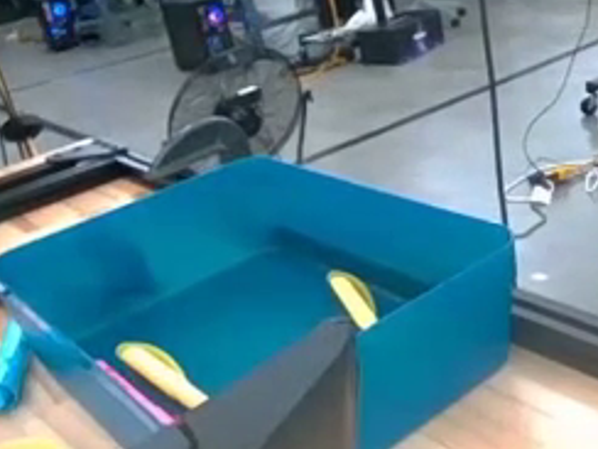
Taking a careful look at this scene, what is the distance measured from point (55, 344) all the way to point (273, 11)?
5.773 metres

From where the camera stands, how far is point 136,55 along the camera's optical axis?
6120 mm

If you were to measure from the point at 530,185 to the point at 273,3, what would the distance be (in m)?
3.791

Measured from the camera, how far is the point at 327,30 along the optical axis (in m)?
5.255

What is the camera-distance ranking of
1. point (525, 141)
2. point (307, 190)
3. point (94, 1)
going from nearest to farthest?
point (307, 190), point (525, 141), point (94, 1)

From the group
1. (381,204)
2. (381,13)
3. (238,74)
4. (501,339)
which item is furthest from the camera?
(381,13)

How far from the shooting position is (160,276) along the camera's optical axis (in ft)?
1.810

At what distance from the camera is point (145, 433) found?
0.336 metres

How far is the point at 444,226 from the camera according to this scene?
0.426m

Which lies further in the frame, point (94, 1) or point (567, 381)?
point (94, 1)

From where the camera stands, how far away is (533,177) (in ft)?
8.892

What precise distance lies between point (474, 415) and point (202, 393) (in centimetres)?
14.1

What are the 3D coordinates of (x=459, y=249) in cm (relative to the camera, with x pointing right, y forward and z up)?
(8.7, 42.0, -1.3)

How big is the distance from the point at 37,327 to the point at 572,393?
0.265 metres

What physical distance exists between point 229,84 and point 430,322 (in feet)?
10.140

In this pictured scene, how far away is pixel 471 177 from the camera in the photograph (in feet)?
9.634

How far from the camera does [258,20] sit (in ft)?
18.652

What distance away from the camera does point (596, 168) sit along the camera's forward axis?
2670mm

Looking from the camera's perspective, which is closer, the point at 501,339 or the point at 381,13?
the point at 501,339

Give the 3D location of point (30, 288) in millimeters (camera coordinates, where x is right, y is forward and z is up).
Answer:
(-152, 506, -37)

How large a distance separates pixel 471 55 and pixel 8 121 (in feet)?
12.050

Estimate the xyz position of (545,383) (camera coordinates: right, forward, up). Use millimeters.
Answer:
(119, 370, -77)
